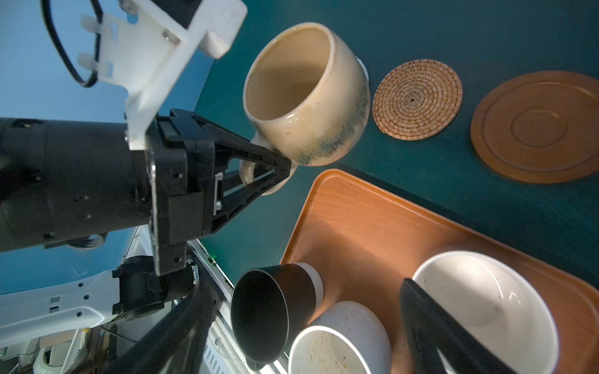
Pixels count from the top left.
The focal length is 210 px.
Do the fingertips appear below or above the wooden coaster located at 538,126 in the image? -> below
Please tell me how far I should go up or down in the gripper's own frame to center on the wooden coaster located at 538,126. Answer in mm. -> up by 30mm
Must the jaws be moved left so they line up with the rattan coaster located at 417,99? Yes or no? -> no
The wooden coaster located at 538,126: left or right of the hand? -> right
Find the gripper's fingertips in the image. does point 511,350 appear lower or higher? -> lower
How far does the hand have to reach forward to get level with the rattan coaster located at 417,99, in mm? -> 229mm
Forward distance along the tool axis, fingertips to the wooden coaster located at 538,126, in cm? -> 14.8cm
